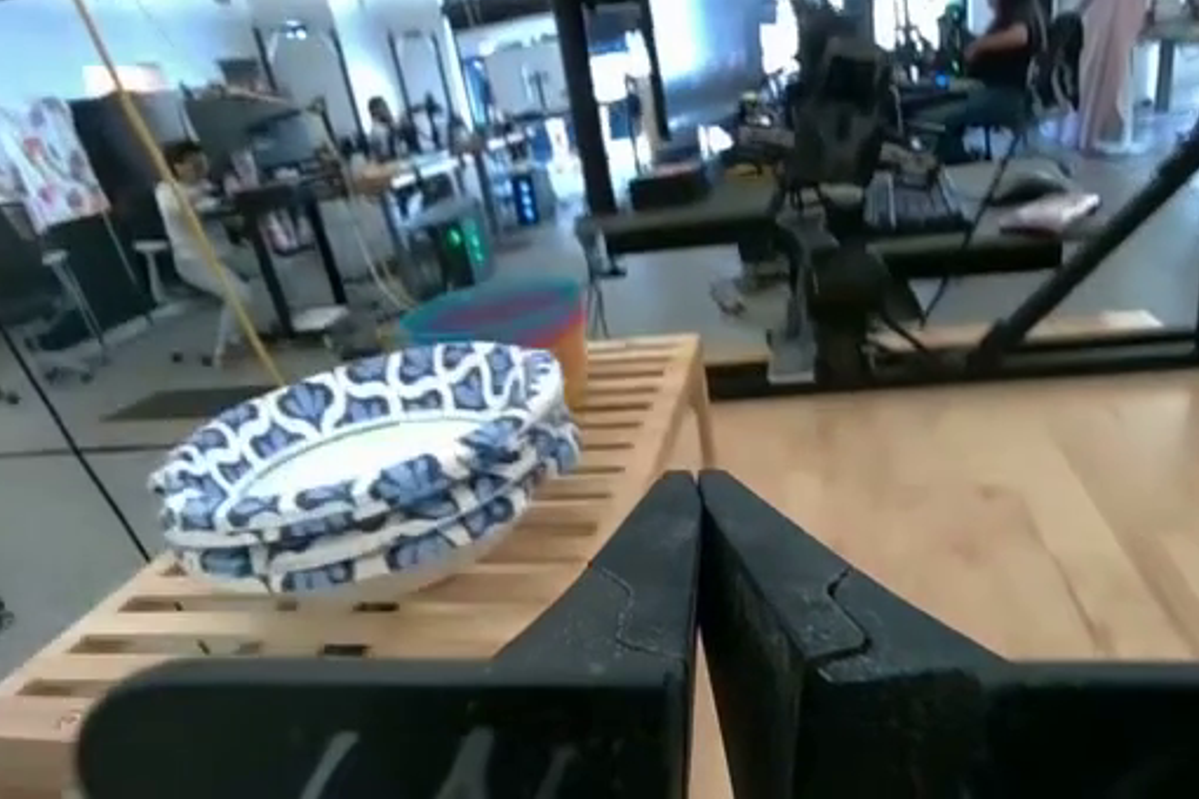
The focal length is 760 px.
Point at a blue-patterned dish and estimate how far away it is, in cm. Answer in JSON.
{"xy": [360, 438], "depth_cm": 40.3}
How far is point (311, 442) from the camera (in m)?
0.40
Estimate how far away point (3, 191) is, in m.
3.85
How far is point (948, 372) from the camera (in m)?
0.80
